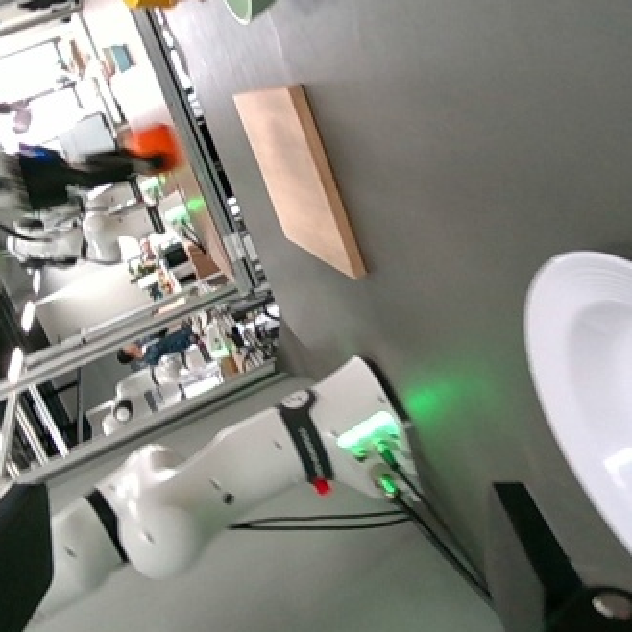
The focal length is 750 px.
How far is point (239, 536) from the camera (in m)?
1.146
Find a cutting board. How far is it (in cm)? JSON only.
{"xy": [279, 118], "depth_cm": 91.9}
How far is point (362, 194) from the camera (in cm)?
78.0
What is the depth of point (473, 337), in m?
0.651
